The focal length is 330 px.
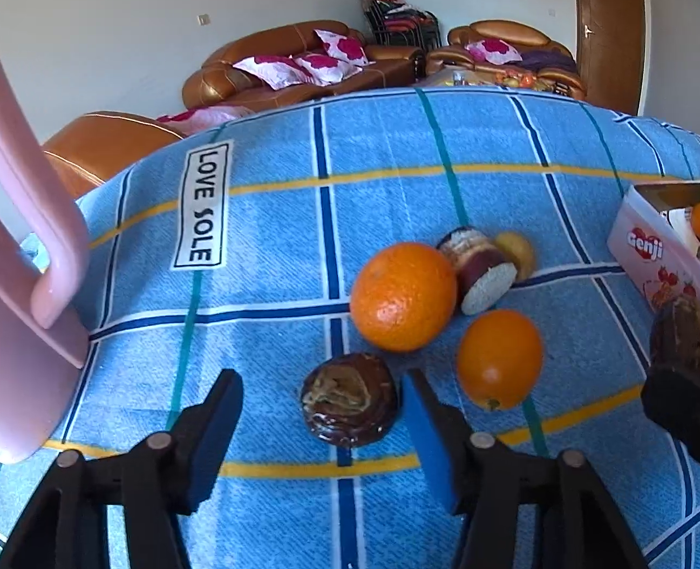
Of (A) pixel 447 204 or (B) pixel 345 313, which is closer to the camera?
(B) pixel 345 313

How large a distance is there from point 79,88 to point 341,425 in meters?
2.203

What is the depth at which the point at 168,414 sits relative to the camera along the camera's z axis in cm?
12.7

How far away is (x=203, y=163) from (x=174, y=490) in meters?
0.204

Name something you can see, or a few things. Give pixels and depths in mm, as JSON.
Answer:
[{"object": "small yellow-brown fruit", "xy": [517, 249], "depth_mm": 150}, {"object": "cloth", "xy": [274, 224], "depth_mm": 182}]

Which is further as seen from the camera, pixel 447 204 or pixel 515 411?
pixel 447 204

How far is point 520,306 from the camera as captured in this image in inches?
5.97

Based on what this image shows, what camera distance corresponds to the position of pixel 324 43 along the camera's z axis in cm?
224.7

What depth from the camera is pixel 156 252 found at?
0.185m

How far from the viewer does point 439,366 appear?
0.136m

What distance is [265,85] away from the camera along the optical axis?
175.8 centimetres

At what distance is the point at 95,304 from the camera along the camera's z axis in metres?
0.179

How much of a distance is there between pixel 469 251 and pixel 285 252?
9.5 cm

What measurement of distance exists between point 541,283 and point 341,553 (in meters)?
0.159

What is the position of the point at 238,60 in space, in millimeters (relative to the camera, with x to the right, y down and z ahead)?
(-715, -1538, 1776)

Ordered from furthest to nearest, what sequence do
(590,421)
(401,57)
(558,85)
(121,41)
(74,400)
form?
(401,57) > (558,85) > (121,41) > (74,400) > (590,421)

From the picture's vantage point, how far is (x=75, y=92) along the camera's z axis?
114.4 cm

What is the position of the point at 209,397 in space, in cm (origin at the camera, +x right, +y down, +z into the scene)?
(-4.3, 3.5, 9.1)
